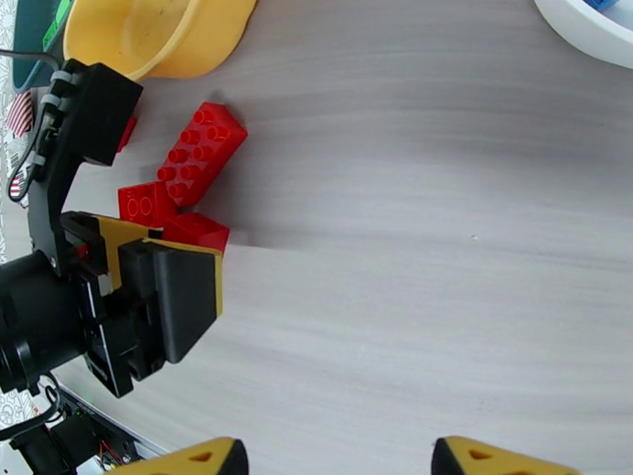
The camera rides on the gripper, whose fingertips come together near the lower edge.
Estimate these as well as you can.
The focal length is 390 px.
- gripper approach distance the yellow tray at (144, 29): 0.236 meters
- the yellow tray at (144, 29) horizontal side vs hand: Left
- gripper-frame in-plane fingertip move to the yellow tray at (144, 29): Left: 0.166 meters, up: 0.150 meters
